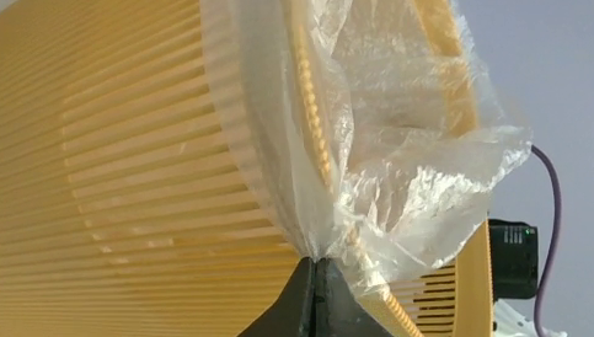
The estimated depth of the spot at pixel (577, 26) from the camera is 76.3 cm.
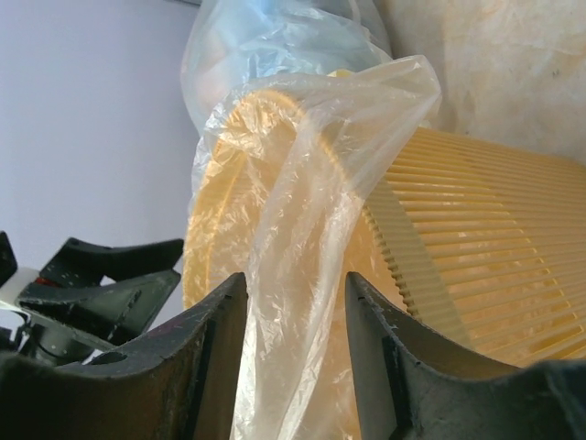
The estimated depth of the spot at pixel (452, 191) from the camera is 21.8 cm.
